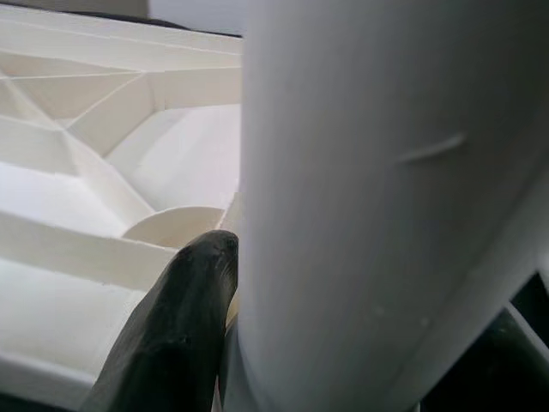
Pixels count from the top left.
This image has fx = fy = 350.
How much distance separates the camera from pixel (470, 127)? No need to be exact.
5 centimeters.
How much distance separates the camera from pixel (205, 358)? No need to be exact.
6 centimeters.
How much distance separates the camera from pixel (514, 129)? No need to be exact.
5 centimeters.
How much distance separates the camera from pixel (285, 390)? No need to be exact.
6 centimeters.
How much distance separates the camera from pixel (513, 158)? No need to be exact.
5 centimeters.
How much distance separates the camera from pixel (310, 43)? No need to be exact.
5 centimeters.
